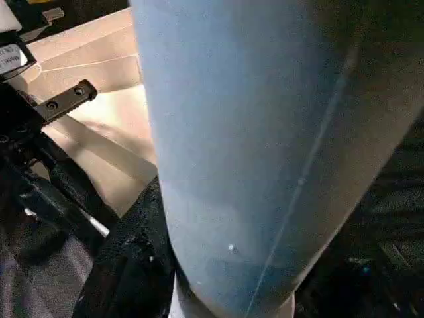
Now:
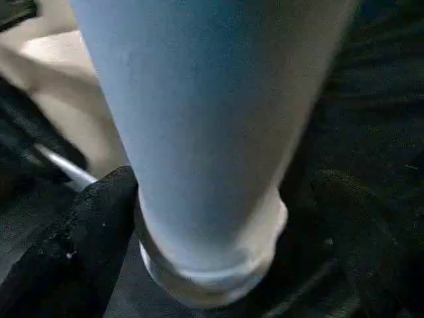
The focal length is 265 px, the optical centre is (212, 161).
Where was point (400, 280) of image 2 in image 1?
out of view
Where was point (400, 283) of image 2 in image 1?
out of view
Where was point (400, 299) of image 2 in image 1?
out of view
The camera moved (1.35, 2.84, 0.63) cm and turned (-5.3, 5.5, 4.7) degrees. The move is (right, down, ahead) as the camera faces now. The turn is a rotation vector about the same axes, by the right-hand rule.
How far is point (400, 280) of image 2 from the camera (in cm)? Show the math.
Same point in image 1: out of view, so can't triangulate
Depth ≈ 6.1 cm
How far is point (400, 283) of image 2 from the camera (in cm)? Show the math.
Same point in image 1: out of view, so can't triangulate
Depth ≈ 6.1 cm
